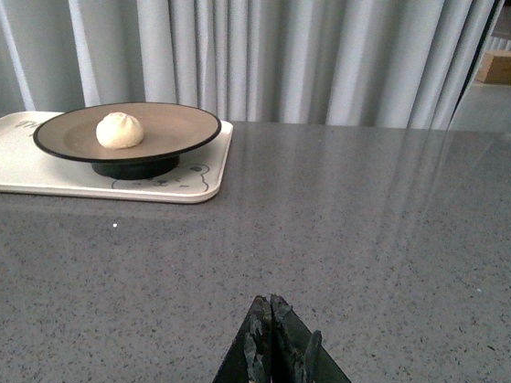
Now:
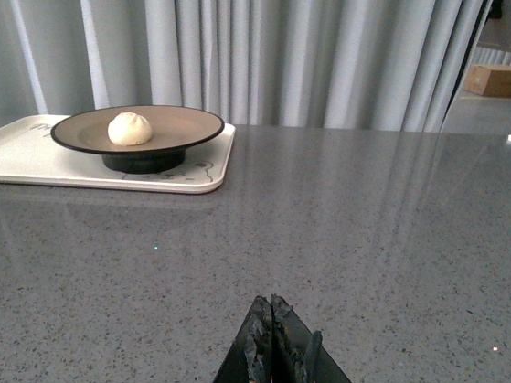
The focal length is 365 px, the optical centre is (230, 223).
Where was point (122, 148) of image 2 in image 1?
[111, 153]
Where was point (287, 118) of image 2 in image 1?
[288, 114]
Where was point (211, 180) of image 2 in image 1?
[207, 188]
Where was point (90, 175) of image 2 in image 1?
[76, 182]
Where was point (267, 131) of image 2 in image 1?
[266, 128]
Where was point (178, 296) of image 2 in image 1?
[169, 331]
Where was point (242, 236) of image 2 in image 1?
[240, 254]
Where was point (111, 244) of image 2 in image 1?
[96, 265]
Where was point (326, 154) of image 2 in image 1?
[329, 156]
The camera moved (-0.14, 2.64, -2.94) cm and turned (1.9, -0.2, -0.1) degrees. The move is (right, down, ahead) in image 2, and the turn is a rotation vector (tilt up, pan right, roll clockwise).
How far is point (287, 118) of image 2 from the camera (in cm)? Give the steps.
Same point in image 1: (288, 114)
Lens distortion: small
Without the rotation = (288, 114) rotated by (-1.9, 0.2, 0.1) degrees = (289, 127)
Parallax in y = 127 - 118 = 9 px, too small to triangulate
Depth by eye: about 71.1 cm
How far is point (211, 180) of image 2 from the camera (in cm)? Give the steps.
Same point in image 1: (207, 188)
Lens distortion: small
Without the rotation = (207, 188) rotated by (-1.9, 0.2, 0.1) degrees = (208, 200)
Parallax in y = 200 - 180 = 20 px
Pixels from centre = 200 - 223 = -23 px
Depth = (focal length * move down - pixels from centre * move ahead) / parallax = (365 * 2.64 - (-23) * (-2.94)) / 20 = (963.6 - 67.62) / 20 = 895.98 / 20 = 44.8 cm
